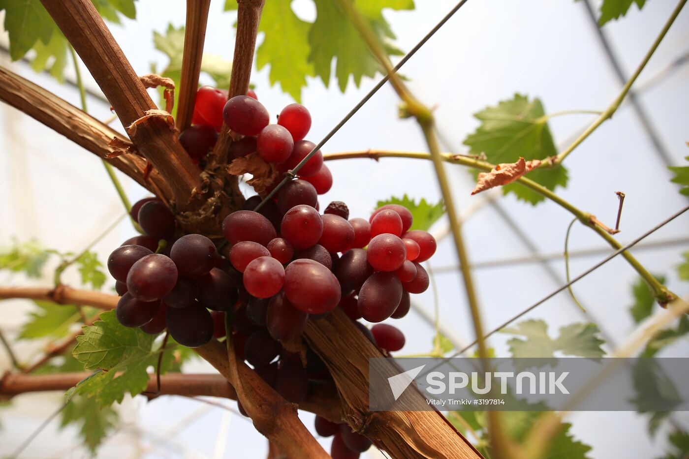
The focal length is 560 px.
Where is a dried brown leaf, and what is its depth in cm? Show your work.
Location: (504, 174)
Endpoints: (471, 192), (539, 160)
Apparent size = sqrt((539 - 471)**2 + (192 - 160)**2) = 75 px
Actual size ~ 3.5 cm
Distance = focal length * actual size / apparent size = 560 * 3.5 / 75 = 26.1 cm
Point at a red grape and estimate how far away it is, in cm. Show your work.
Location: (311, 287)
Endpoints: (287, 266), (334, 307)
Apparent size = sqrt((334 - 287)**2 + (307 - 266)**2) = 62 px
Actual size ~ 2.3 cm
Distance = focal length * actual size / apparent size = 560 * 2.3 / 62 = 20.8 cm
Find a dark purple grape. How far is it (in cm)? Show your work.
Location: (151, 278)
Endpoints: (129, 292), (173, 263)
Apparent size = sqrt((173 - 129)**2 + (292 - 263)**2) = 53 px
Actual size ~ 2.0 cm
Distance = focal length * actual size / apparent size = 560 * 2.0 / 53 = 21.1 cm
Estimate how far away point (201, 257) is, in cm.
22.4
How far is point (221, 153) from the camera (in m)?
0.26
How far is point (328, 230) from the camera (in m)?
0.24
